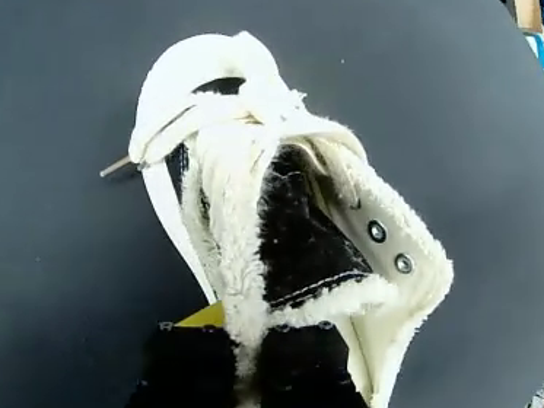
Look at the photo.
**Question:** How far away from the viewer does point x=324, y=85 sit? In centimetres, please. Round it. Number only.
**Answer:** 23

**Question:** What's the z-distance of point x=409, y=351 from the camera? In centimetres, please. Round it. Number only.
**Answer:** 20

**Question:** Given point x=41, y=305 and point x=382, y=265, return the one farther from the camera.
**Answer:** point x=41, y=305

